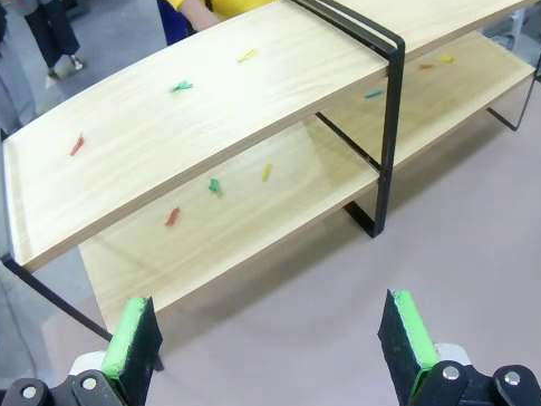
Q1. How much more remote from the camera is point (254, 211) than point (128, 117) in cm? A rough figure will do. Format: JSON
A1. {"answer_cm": 13}

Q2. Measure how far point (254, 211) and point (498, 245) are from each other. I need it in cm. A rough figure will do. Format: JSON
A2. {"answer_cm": 42}

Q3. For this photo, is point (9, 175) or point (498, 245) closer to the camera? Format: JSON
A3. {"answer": "point (9, 175)"}

